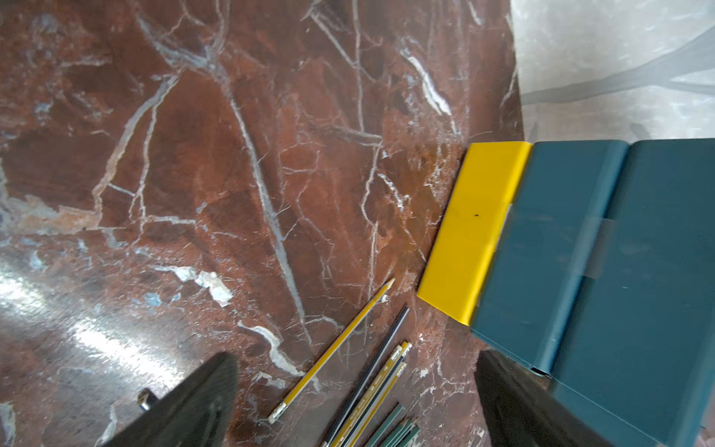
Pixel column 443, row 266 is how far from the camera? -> The depth is 12.0 in.
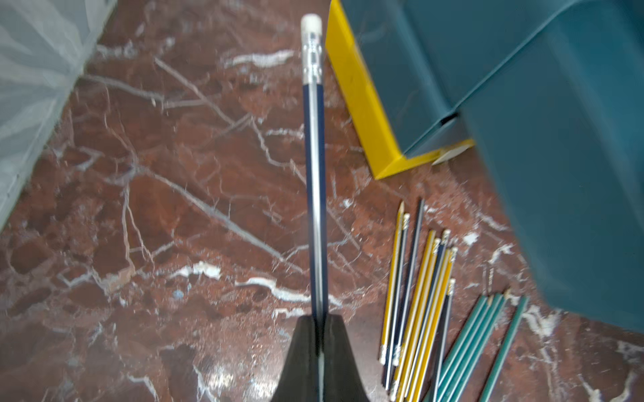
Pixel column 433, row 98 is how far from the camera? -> The depth is 6.5 in.
